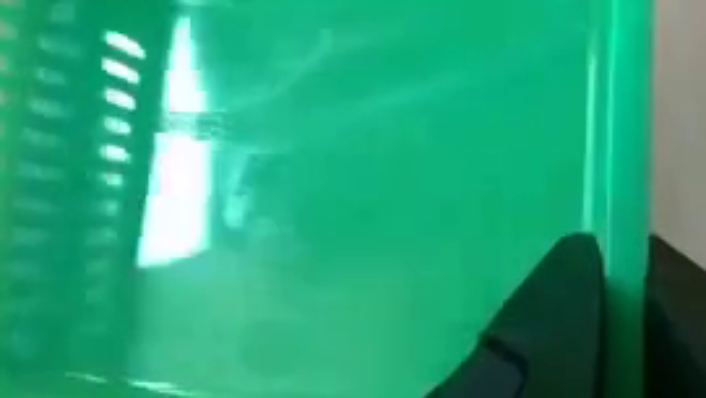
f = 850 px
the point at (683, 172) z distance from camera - 177 millimetres
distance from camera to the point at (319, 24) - 185 millimetres
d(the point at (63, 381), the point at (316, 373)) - 55 millimetres
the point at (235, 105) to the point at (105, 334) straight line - 55 millimetres
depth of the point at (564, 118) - 161 millimetres
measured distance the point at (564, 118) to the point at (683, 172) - 37 millimetres
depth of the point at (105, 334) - 196 millimetres
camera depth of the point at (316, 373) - 181 millimetres
